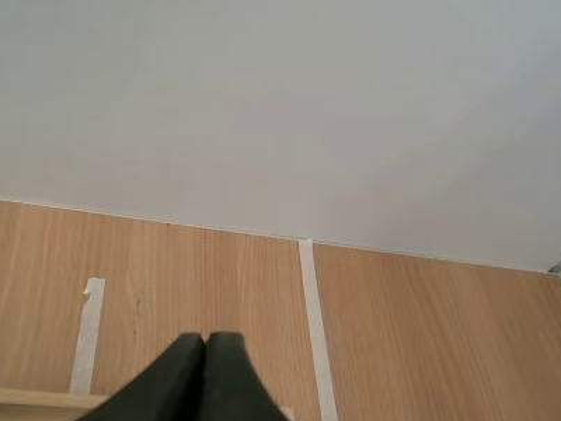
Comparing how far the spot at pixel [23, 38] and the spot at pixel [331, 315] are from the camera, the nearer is the spot at pixel [23, 38].
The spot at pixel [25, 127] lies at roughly 0.35 m from the camera.
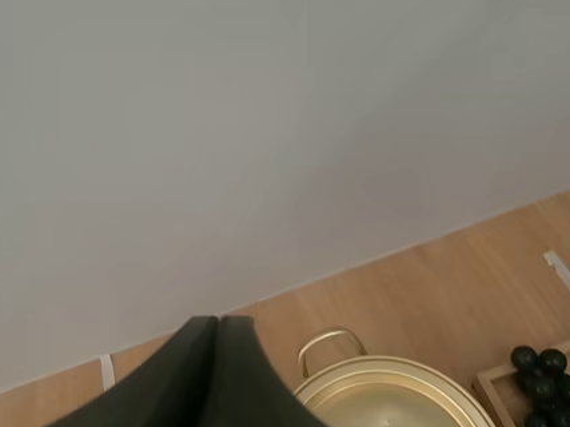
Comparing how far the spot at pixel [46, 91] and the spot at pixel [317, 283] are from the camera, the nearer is the spot at pixel [46, 91].
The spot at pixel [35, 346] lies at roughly 0.48 m from the camera.
